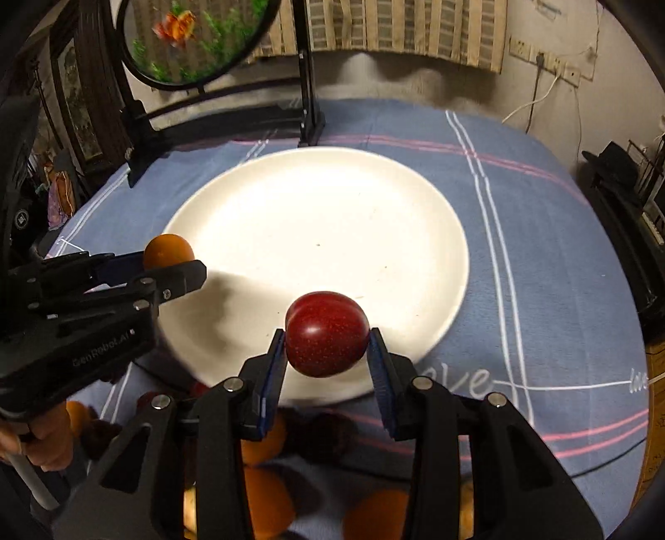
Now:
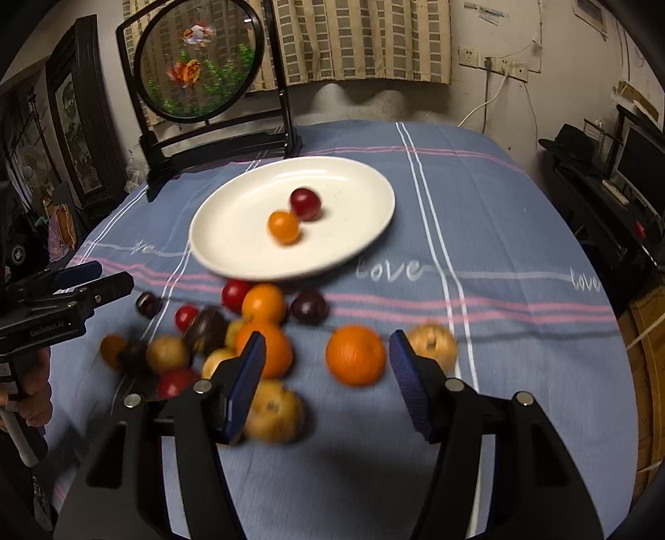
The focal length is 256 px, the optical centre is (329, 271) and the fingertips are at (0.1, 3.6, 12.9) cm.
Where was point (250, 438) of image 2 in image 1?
out of view
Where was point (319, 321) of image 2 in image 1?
[337, 460]
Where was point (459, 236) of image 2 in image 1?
[538, 317]
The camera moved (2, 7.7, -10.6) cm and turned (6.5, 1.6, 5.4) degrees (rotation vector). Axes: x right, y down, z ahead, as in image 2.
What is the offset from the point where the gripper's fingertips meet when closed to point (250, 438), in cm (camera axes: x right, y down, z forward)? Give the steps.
In image 1: out of view, so can't triangulate
Depth by eye ≈ 15.0 cm
Right of the camera ≈ -5.7 cm
Down from the camera ≈ 12.1 cm
From the fingertips = (right, down, depth) - fingertips = (-5.7, 12.1, 15.0) - (0.1, 3.6, 12.9) = (-5.8, 8.5, 2.1) cm
If I closed now, would that point be between the fingertips? no
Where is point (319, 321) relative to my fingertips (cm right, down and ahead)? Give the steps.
In image 1: (337, 460)
Lens distortion: too large to triangulate
Depth by eye ≈ 20.8 cm
Right of the camera = (x - centre x) × depth / focal length = (319 - 329) × 20.8 / 256 = -0.8 cm
Down from the camera = (y - centre y) × depth / focal length = (321 - 271) × 20.8 / 256 = 4.1 cm
From the fingertips = (right, down, depth) - fingertips = (-0.8, 4.1, 20.8) - (0.1, 3.6, 12.9) = (-0.9, 0.5, 7.9) cm
If I closed now, would that point be between the fingertips? no
